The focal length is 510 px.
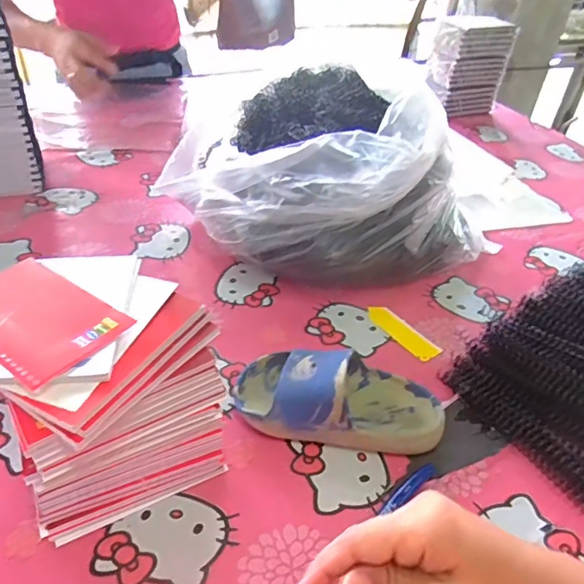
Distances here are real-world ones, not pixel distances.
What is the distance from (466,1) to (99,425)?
2.292 m

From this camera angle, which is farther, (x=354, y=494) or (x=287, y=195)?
(x=287, y=195)

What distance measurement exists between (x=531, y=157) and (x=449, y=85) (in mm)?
228

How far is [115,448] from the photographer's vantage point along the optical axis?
0.355 m

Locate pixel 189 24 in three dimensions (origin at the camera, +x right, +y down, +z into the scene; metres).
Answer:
(-0.342, -0.893, 1.716)

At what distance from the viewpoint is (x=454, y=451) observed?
1.452 ft

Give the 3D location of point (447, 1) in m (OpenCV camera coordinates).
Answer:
(0.640, -1.193, 2.114)

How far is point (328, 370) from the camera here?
42.6 centimetres

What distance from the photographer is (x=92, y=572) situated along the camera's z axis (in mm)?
344

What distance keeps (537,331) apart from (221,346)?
311 millimetres

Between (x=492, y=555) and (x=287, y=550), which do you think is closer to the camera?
(x=492, y=555)

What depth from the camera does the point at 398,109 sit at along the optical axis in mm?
505

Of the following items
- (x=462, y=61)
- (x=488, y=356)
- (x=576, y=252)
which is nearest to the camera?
(x=488, y=356)

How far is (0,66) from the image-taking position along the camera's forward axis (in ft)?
2.027

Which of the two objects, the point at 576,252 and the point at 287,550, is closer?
the point at 287,550

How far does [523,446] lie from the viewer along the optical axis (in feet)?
1.433

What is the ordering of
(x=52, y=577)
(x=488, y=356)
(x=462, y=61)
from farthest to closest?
(x=462, y=61)
(x=488, y=356)
(x=52, y=577)

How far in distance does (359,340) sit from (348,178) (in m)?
0.167

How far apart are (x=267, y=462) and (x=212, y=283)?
0.783 ft

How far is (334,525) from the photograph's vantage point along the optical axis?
15.06 inches

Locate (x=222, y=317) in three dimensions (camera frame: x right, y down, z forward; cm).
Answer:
(-7.4, 2.7, 54.8)

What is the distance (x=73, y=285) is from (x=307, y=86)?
1.250 ft

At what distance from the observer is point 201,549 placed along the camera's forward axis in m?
0.364
